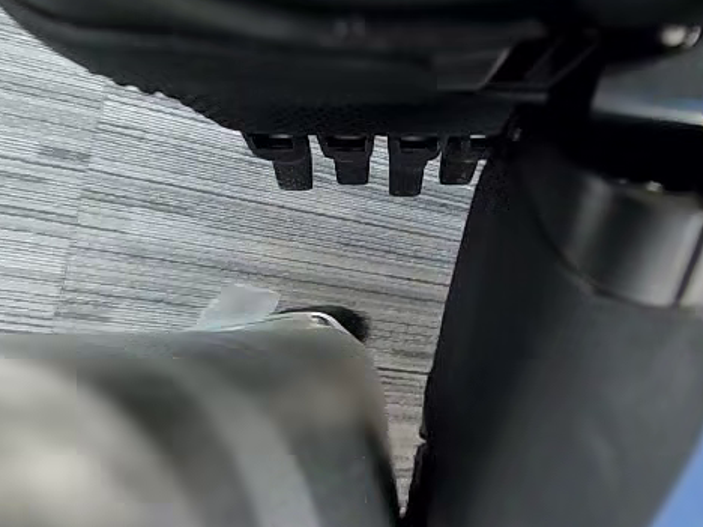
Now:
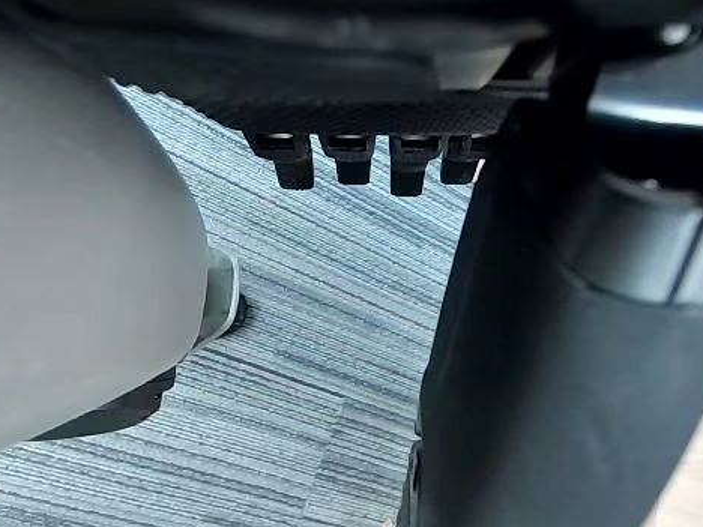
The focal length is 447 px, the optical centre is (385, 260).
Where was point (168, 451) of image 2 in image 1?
hidden
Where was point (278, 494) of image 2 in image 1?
hidden
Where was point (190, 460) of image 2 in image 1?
hidden
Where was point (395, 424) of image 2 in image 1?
hidden
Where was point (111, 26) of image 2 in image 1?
on the gripper
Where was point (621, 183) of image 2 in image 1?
on the gripper
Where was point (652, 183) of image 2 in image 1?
on the gripper
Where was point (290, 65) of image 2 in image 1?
on the gripper
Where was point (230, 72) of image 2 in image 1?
on the gripper
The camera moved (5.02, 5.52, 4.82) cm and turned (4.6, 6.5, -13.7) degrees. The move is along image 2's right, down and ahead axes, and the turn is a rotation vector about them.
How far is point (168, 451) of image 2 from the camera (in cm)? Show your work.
Match in image 1: hidden, so can't triangulate
Estimated depth ~ 46.7 cm
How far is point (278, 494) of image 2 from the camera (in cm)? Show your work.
Match in image 1: hidden, so can't triangulate
Estimated depth ~ 50.5 cm
